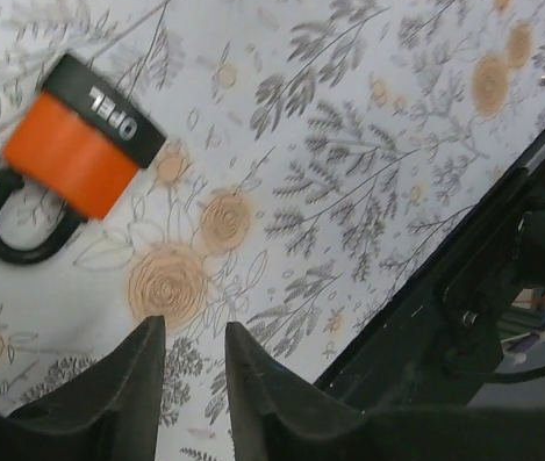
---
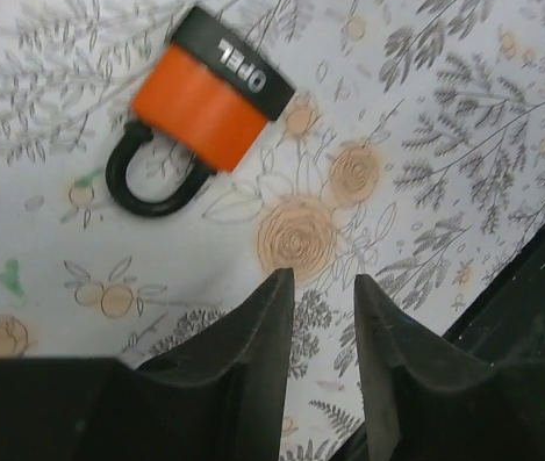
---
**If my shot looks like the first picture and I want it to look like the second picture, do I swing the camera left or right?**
Left

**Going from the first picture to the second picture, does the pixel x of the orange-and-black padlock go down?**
No

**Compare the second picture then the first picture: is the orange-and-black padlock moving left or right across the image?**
Left

